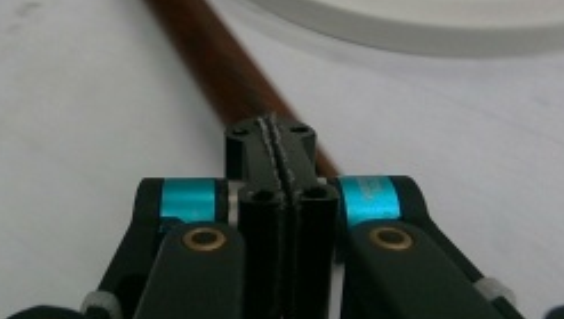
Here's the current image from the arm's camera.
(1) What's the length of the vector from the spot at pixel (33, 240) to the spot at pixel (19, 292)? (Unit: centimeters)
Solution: about 1.4 cm
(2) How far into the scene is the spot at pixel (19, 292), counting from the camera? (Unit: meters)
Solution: about 0.118 m
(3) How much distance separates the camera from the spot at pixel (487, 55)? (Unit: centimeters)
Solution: about 15.0 cm
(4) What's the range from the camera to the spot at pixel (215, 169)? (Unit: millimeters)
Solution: about 134 mm
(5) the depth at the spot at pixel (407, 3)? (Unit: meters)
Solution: about 0.146 m
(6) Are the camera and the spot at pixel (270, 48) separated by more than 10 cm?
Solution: yes
